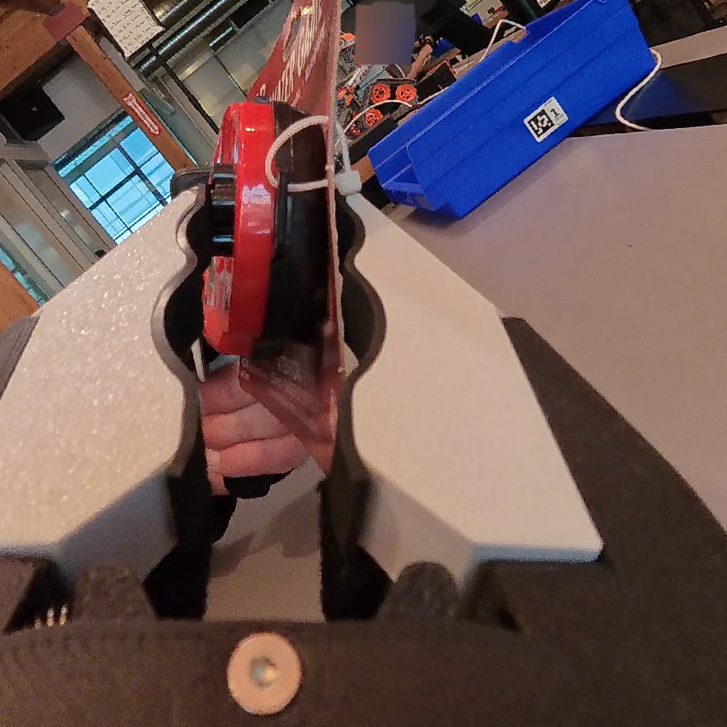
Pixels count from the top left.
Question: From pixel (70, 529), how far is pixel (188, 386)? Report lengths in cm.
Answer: 2.5 cm.

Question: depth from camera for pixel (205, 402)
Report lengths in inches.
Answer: 12.6 in.

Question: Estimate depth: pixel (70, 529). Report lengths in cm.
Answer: 6.4 cm.

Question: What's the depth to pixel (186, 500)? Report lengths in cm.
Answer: 7.4 cm.

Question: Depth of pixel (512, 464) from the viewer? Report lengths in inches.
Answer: 3.1 in.

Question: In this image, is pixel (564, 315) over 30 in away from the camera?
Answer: No.

